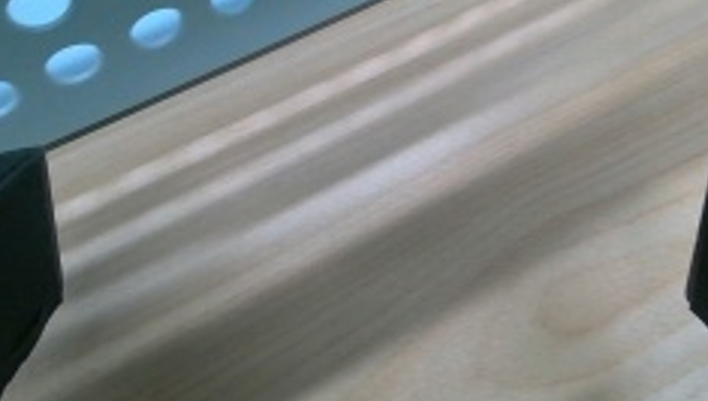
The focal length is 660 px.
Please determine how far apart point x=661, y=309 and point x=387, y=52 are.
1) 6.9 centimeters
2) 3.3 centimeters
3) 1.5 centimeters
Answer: 1) 6.9 centimeters
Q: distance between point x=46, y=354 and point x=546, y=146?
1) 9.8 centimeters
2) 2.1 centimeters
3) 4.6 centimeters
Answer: 1) 9.8 centimeters
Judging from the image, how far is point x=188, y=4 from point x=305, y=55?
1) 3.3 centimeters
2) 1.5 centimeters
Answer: 1) 3.3 centimeters
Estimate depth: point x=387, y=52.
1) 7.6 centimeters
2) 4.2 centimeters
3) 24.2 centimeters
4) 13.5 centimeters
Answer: 4) 13.5 centimeters
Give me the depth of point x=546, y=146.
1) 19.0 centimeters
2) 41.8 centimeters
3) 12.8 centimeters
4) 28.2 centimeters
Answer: 3) 12.8 centimeters
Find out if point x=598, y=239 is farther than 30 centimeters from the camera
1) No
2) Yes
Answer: 1) No
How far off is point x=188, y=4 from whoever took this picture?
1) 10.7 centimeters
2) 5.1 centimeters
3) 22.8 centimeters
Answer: 1) 10.7 centimeters
